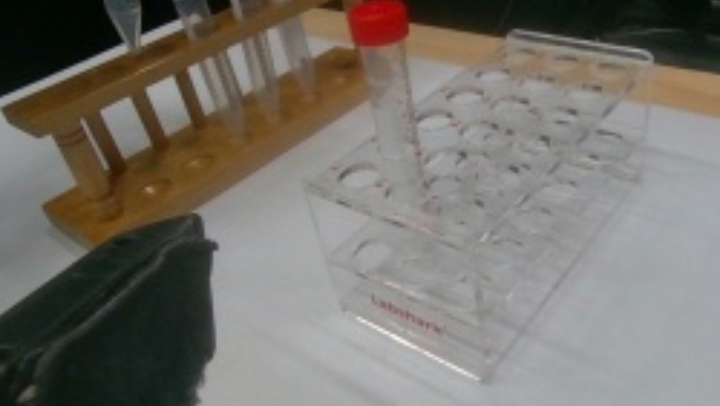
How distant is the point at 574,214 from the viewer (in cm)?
29.3

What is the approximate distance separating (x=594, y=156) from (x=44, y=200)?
0.335 m

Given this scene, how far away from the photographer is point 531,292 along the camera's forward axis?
265mm

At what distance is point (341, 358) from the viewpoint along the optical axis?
26.6 cm

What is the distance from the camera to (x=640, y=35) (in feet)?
6.121

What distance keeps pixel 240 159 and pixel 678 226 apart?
25.1cm

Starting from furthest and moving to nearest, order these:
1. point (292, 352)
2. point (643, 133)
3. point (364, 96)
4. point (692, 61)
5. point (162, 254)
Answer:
point (692, 61)
point (364, 96)
point (643, 133)
point (292, 352)
point (162, 254)

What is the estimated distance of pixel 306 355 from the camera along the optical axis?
0.271 meters

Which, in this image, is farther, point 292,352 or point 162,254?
point 292,352

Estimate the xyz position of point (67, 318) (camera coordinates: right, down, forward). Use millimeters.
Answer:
(-30, 12, 69)

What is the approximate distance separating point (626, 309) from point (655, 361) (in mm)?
29

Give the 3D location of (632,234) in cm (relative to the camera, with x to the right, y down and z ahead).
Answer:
(13.1, 1.5, 28.7)

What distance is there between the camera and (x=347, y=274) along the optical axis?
0.267 m

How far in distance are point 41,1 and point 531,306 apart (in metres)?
1.222

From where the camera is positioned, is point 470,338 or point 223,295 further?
point 223,295

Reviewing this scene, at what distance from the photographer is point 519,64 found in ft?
0.989

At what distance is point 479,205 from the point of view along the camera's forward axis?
21.7 centimetres
